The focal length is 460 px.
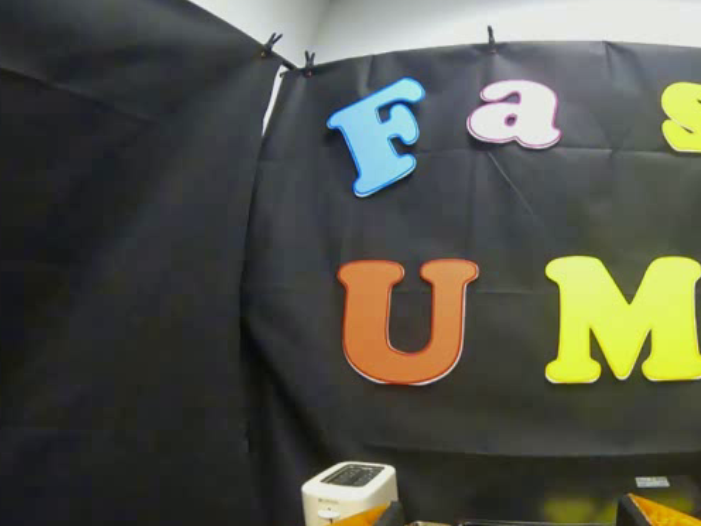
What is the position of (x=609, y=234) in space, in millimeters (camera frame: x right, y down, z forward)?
(515, -78, 803)

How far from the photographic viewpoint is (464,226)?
923 mm

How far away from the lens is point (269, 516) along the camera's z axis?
0.930m

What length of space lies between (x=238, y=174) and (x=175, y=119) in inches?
8.82

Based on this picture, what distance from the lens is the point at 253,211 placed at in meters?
1.097

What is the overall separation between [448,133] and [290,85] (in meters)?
0.506

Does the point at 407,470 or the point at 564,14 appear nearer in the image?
the point at 407,470

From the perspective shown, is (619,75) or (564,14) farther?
(564,14)

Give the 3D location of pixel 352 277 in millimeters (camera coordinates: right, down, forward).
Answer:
(4, 36, 978)

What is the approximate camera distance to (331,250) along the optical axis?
1019 mm

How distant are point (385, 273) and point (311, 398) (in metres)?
0.338

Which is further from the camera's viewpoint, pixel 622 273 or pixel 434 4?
pixel 434 4

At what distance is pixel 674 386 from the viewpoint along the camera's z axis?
2.167 ft

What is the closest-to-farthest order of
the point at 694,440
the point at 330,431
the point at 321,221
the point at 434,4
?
the point at 694,440 < the point at 330,431 < the point at 321,221 < the point at 434,4

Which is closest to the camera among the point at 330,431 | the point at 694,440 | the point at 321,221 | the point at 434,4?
the point at 694,440

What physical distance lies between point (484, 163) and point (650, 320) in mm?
525

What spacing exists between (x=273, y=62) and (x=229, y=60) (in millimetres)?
149

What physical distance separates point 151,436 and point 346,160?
0.814 meters

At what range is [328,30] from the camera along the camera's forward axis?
1625 mm

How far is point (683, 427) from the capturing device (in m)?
0.620

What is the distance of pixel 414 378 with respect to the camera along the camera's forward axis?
0.867 m

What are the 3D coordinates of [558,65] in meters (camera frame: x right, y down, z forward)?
(0.476, -0.598, 0.977)

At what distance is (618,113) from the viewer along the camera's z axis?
0.874 m
